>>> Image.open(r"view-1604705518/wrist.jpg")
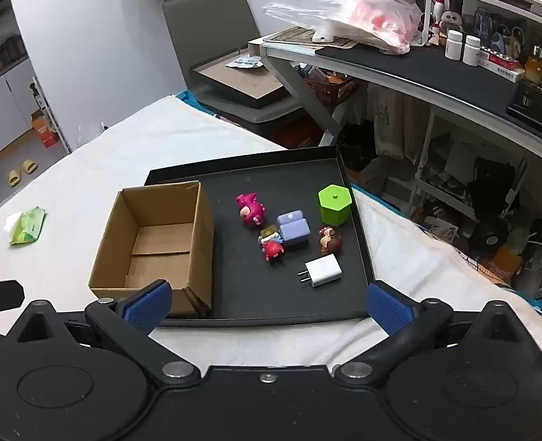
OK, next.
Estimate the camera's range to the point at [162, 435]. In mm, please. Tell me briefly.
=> Roughly 39 mm.
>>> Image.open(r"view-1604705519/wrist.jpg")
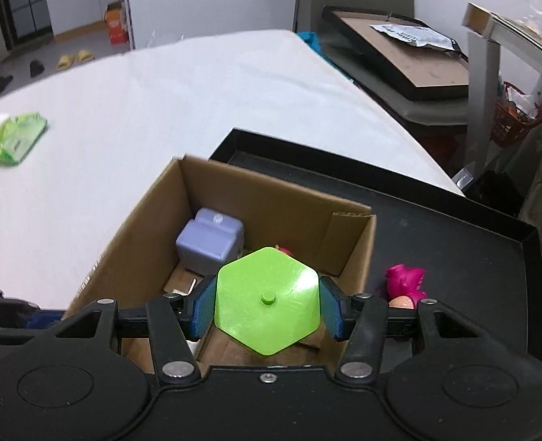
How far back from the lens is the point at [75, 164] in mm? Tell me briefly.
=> It's 331 mm away.
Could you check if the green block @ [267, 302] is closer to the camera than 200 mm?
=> yes
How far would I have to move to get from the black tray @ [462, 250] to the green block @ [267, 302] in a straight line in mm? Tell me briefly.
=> It's about 262 mm.
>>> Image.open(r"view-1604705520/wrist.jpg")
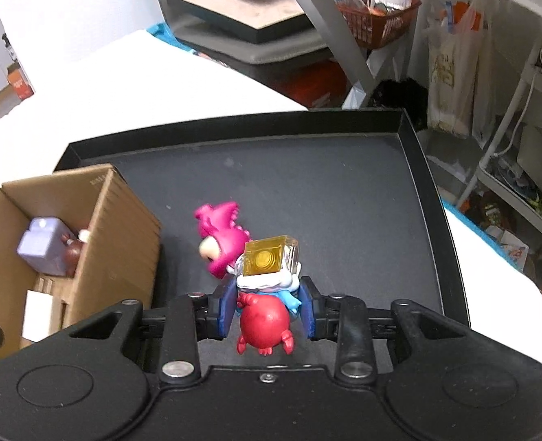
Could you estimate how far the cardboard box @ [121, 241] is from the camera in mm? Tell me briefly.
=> Approximately 178 mm.
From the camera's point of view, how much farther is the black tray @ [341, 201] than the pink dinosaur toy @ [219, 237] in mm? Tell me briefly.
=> Roughly 42 mm.
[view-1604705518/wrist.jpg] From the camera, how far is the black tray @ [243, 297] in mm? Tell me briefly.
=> The depth is 425 mm.
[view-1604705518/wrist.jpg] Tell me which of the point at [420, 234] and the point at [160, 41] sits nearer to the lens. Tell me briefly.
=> Going with the point at [420, 234].
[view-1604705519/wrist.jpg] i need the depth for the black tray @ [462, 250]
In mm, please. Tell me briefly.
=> I'd say 282 mm.
